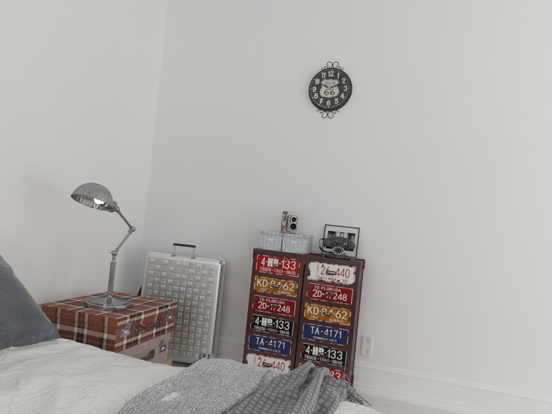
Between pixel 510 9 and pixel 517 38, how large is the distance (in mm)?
206

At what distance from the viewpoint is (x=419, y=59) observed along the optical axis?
339cm

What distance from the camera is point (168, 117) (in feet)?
12.9

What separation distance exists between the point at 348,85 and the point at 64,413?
2829 millimetres

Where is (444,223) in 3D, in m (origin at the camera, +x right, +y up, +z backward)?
(1.16, -0.12, -3.28)

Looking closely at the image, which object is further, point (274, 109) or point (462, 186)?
point (274, 109)

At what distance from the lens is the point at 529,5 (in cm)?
320

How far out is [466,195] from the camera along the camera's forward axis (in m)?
3.25

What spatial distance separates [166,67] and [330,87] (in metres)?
1.41

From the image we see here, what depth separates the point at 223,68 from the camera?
12.5 ft

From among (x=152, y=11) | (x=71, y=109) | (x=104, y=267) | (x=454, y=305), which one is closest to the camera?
(x=71, y=109)

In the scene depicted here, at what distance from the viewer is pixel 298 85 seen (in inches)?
143

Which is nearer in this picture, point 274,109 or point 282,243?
point 282,243

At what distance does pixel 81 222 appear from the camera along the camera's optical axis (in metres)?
3.21

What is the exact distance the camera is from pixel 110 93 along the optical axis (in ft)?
11.1

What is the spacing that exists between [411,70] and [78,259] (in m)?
2.65

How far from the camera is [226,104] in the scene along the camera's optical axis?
3793 mm

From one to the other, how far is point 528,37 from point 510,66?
0.22m

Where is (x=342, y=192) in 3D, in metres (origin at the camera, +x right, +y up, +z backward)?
(0.48, 0.11, -3.49)

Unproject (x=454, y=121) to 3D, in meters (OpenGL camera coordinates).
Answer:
(1.23, 0.59, -3.30)

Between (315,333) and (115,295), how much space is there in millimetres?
1342

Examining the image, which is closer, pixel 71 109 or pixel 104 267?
pixel 71 109

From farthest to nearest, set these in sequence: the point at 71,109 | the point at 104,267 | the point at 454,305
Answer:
1. the point at 104,267
2. the point at 454,305
3. the point at 71,109
